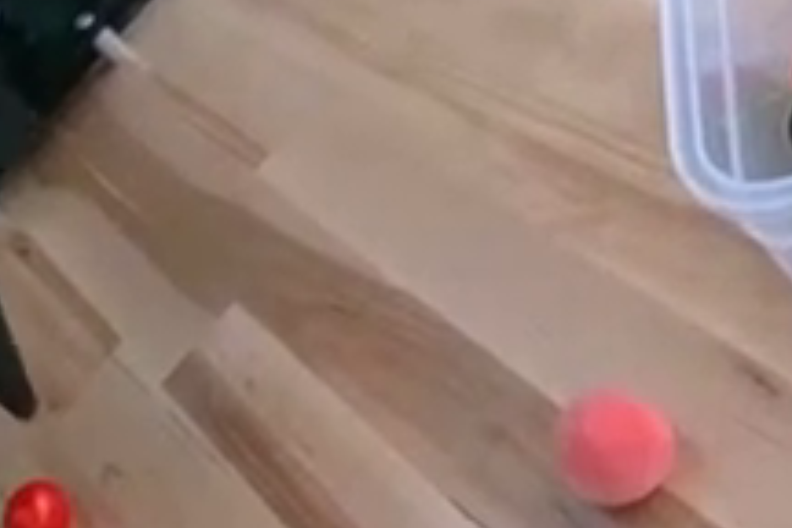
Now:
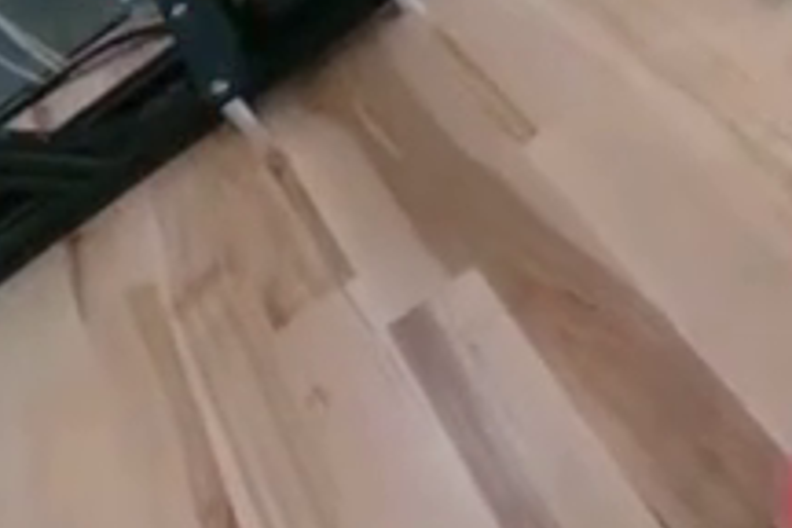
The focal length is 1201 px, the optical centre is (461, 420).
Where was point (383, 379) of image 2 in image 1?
[168, 436]
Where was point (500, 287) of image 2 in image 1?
[263, 316]
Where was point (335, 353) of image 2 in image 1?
[116, 423]
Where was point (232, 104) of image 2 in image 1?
out of view
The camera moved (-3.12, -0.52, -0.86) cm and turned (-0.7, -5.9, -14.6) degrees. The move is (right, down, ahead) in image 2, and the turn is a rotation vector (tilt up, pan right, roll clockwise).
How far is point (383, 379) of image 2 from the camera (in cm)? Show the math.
Match in image 1: (168, 436)
Lens distortion: small
With the camera's turn undone = (168, 436) rotated by (0.7, 5.9, 14.6) degrees = (302, 364)
Parallax in x = 302 - 383 = -81 px
Pixels from centre = 302 - 461 = -159 px
Depth = (focal length * move right - pixels from centre * move ahead) / parallax = (1201 * (-3.12) - (-159) * (-0.86)) / (-81) = (-3747.12 - 136.74) / (-81) = -3883.86 / (-81) = 47.9 cm
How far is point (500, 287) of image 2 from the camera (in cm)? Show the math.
Match in image 1: (263, 316)
Lens distortion: small
With the camera's turn undone = (263, 316) rotated by (0.7, 5.9, 14.6) degrees = (421, 272)
Parallax in x = 421 - 500 = -79 px
Pixels from centre = 421 - 461 = -40 px
Depth = (focal length * move right - pixels from centre * move ahead) / parallax = (1201 * (-3.12) - (-40) * (-0.86)) / (-79) = (-3747.12 - 34.4) / (-79) = -3781.52 / (-79) = 47.9 cm
